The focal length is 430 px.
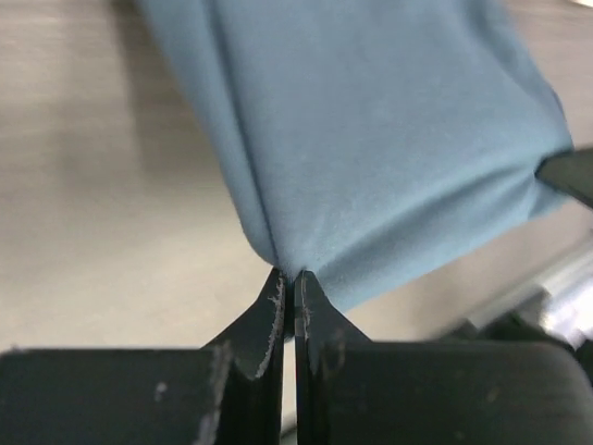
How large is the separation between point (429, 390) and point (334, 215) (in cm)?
12.8

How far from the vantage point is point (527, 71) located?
24.4cm

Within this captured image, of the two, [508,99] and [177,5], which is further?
[508,99]

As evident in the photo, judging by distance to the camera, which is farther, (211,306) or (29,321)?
(211,306)

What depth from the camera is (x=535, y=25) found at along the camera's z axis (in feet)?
1.246

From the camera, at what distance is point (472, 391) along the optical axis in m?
0.032

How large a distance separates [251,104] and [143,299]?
0.119m

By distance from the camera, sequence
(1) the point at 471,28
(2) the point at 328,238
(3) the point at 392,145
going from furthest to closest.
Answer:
(1) the point at 471,28 → (3) the point at 392,145 → (2) the point at 328,238

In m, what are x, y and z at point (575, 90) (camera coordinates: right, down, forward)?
(0.307, -0.145, 0.462)

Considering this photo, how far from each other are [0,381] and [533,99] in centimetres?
26.7

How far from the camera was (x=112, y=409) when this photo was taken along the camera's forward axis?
0.031m

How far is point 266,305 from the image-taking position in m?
0.105

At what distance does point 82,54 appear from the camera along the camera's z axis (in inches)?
6.94

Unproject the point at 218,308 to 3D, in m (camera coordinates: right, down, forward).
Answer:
(-0.046, 0.050, 0.250)

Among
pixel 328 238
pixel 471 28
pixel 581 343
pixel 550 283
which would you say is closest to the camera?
pixel 328 238

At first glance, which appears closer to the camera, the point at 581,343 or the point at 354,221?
the point at 354,221

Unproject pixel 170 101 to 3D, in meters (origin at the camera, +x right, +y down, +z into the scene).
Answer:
(-0.060, -0.057, 0.203)

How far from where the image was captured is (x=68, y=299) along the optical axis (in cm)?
19.8

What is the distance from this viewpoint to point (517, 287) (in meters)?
0.500

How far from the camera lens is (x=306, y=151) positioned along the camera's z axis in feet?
0.544

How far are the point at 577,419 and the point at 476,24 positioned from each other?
10.58 inches

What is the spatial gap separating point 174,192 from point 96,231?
0.041m

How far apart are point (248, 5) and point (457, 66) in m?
0.113
